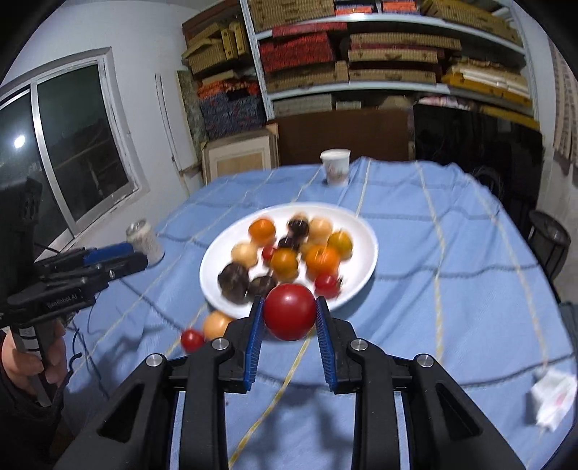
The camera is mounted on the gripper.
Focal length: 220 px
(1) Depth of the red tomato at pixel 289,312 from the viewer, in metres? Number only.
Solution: 0.11
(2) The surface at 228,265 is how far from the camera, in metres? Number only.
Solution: 0.30
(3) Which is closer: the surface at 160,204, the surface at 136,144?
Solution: surface at 136,144
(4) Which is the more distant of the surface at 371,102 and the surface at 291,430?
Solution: surface at 371,102
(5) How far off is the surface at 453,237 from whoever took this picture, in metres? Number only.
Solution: 0.30
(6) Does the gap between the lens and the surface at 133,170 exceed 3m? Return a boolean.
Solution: False
